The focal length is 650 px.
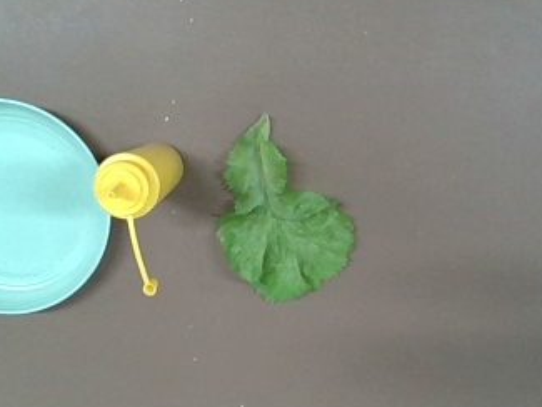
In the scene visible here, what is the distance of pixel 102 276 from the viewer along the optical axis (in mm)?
617

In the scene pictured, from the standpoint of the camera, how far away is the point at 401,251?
61.2 cm

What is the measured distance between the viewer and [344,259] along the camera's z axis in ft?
1.992

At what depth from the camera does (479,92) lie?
1.926ft

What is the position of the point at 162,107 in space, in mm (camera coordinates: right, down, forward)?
(-99, -87, 589)

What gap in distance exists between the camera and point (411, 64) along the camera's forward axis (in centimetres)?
58.3

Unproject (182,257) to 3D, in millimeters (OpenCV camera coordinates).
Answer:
(-84, 52, 613)

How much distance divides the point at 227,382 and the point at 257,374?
31mm

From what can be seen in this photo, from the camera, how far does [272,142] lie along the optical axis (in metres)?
0.594

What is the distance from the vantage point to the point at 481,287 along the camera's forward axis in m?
0.618

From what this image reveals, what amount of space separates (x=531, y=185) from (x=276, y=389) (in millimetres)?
312

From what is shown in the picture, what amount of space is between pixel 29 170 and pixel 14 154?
0.066 feet

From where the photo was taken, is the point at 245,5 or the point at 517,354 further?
the point at 517,354

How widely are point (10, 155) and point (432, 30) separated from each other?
398 mm

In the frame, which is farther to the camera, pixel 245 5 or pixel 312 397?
pixel 312 397

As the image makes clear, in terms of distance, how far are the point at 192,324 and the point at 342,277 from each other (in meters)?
0.152

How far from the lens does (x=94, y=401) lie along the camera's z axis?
639 millimetres

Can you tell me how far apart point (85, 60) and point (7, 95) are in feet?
0.262

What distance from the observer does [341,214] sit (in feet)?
1.970

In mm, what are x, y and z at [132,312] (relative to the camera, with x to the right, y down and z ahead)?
(-134, 106, 623)

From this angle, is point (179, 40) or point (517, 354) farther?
point (517, 354)
